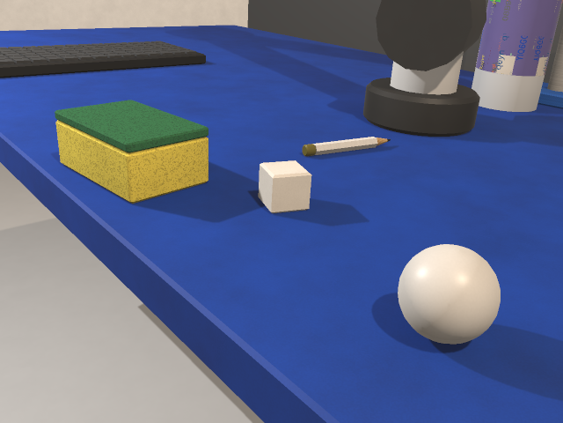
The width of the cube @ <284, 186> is 33 mm.
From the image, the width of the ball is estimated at 38 mm.
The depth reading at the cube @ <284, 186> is 329 mm.
